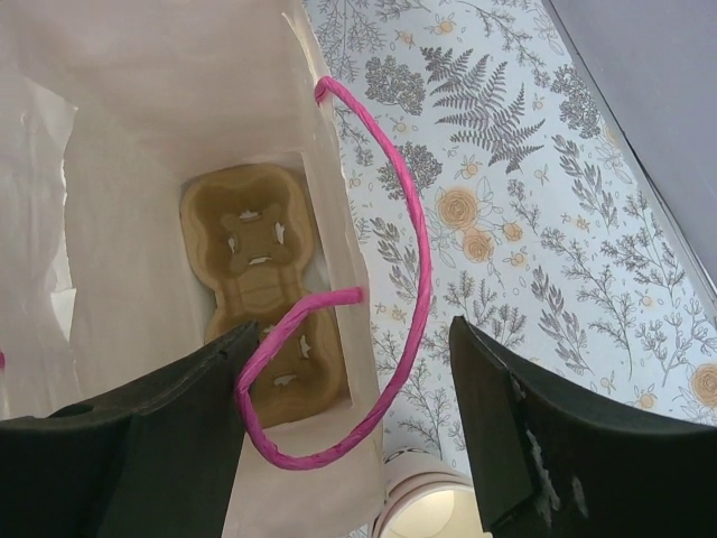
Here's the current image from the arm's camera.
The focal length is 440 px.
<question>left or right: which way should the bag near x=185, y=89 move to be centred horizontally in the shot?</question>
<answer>right</answer>
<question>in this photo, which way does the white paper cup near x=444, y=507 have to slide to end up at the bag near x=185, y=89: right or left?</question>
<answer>left</answer>
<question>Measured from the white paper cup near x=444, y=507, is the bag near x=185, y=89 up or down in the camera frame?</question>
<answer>up</answer>
